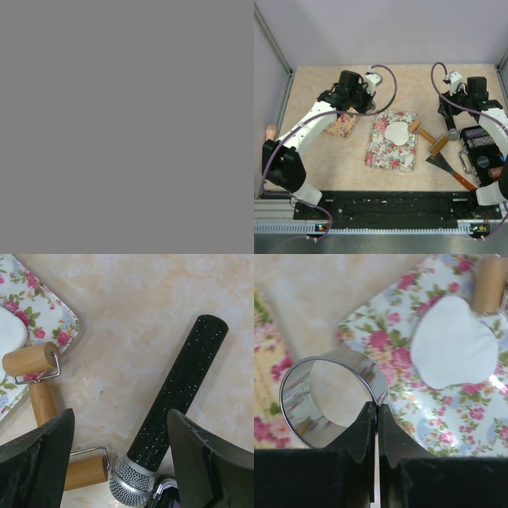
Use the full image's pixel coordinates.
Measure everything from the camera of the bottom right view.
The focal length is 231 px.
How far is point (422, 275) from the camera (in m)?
0.307
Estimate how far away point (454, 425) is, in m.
0.316
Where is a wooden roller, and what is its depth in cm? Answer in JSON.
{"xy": [493, 277], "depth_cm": 26.7}
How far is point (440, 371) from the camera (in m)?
0.307
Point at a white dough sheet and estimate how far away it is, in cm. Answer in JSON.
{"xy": [453, 348], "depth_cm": 30.4}
